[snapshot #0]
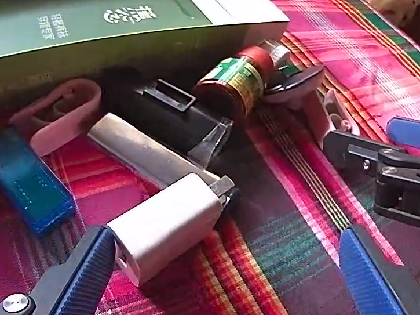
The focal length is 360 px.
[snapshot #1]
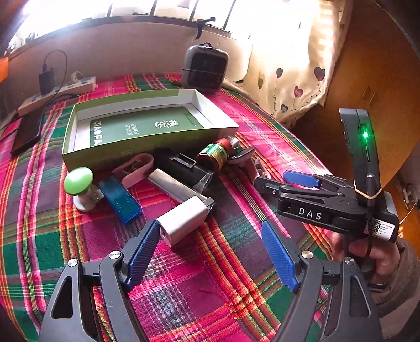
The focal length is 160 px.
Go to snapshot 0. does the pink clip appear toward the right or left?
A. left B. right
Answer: A
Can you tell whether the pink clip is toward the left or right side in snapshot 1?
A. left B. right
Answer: A
